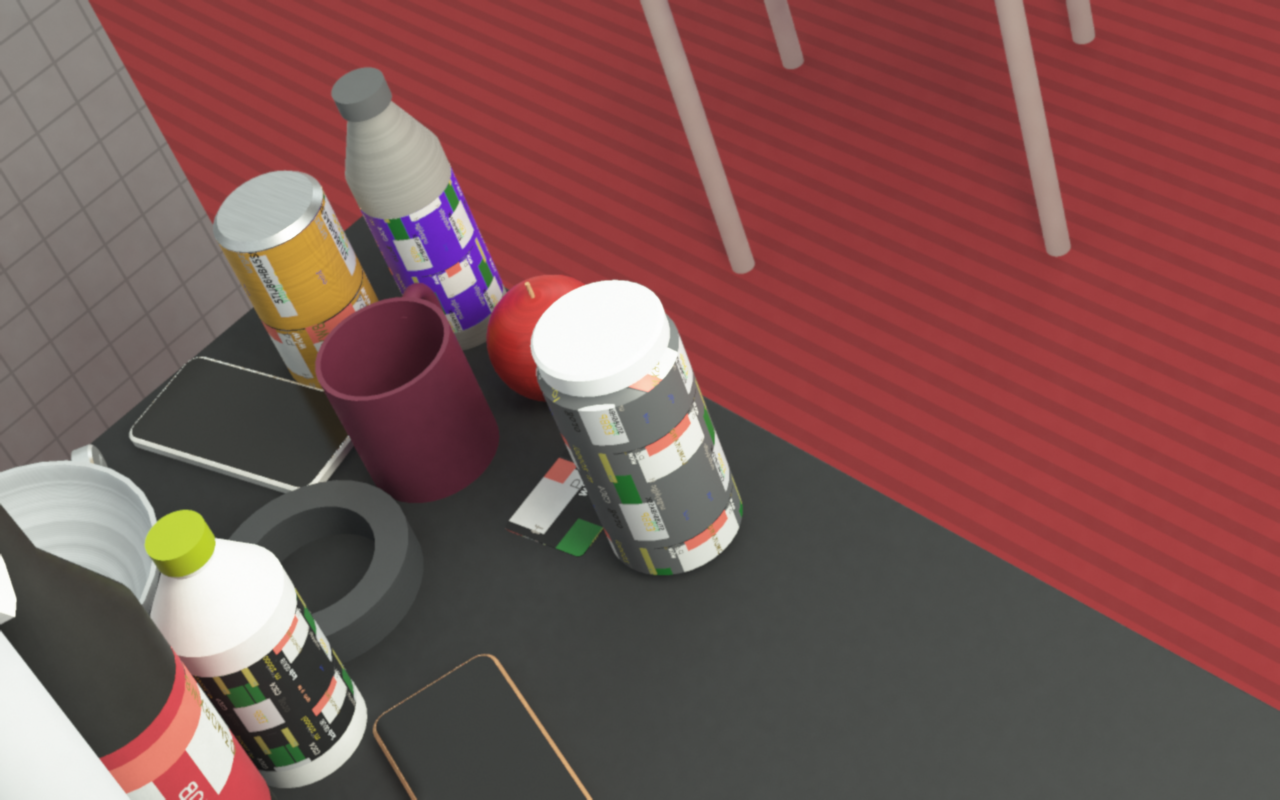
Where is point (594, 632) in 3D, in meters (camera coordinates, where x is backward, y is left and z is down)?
(-1.158, 0.023, 0.119)

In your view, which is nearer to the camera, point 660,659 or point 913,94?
point 660,659

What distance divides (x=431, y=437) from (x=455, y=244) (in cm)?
12.5

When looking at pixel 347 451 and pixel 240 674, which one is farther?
pixel 347 451

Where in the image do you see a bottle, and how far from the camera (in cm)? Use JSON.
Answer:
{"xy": [254, 651], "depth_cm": 107.3}

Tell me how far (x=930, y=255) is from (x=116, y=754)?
179.8cm

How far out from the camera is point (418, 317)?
1252 millimetres

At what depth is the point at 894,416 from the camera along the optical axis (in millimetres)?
2506

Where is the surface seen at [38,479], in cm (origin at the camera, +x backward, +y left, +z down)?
(-129.4, 34.3, 4.5)

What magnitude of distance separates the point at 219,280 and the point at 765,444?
70.8 cm

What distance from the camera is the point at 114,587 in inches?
38.91

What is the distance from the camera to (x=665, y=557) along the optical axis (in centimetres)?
115.3

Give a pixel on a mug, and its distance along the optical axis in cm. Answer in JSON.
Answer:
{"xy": [415, 419], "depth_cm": 121.1}

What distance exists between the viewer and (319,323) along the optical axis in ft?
4.262

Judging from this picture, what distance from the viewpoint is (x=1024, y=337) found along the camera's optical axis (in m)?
2.533

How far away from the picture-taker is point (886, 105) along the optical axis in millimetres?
2872

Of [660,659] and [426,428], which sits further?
[426,428]

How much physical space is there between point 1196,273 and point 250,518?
1.539m

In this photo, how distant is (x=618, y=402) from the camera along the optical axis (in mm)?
1073
